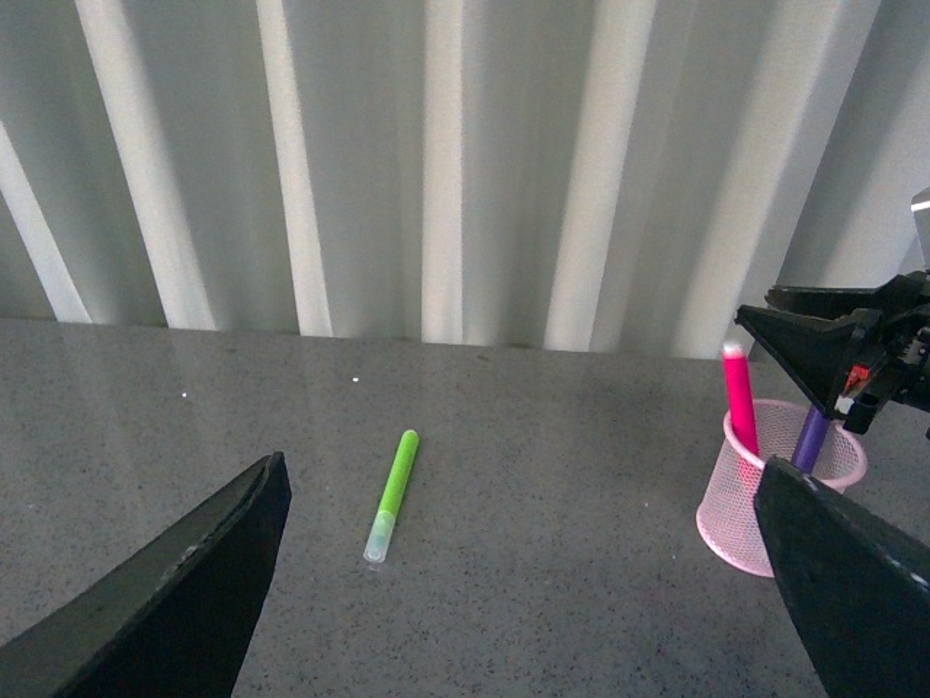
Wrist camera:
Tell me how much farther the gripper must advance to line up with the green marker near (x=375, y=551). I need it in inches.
8.5 inches
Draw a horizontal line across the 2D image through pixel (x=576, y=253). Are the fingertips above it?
No
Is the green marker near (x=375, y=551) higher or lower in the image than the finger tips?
Lower
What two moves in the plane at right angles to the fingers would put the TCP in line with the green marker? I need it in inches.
Left: 2.9 inches, down: 10.3 inches
